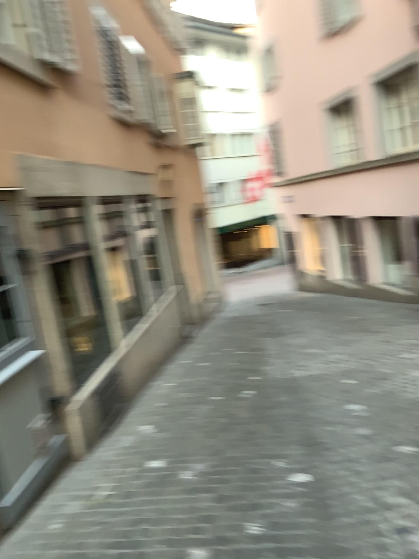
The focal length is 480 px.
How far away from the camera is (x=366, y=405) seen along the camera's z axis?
4093mm

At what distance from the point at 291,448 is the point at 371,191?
2527 millimetres

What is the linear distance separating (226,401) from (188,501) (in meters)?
1.83

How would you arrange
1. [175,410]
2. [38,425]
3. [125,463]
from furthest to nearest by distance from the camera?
[175,410]
[125,463]
[38,425]

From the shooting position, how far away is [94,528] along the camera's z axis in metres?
2.77

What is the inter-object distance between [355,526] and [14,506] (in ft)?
6.52

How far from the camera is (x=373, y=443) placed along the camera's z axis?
337cm

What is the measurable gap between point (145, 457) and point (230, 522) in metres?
1.18

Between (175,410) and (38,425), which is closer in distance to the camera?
(38,425)

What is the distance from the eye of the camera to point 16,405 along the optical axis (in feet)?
10.1

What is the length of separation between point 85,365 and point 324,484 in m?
2.38

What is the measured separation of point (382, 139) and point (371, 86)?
403 mm

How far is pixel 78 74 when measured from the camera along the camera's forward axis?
4885 mm

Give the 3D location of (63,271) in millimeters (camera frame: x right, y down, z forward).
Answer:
(-1277, -69, 4167)

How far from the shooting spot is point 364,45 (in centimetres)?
371

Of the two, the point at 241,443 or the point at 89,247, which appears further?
the point at 89,247

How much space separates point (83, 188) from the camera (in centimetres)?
474

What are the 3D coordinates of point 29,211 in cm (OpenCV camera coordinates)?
(-133, -50, 352)

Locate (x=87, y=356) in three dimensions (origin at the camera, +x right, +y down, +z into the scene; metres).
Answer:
(-1.14, 0.72, 4.49)

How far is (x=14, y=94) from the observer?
358 cm

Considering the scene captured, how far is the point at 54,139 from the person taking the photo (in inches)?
165

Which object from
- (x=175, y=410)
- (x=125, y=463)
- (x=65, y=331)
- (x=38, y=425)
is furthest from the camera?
(x=175, y=410)

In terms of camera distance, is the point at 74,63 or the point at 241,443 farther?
the point at 74,63
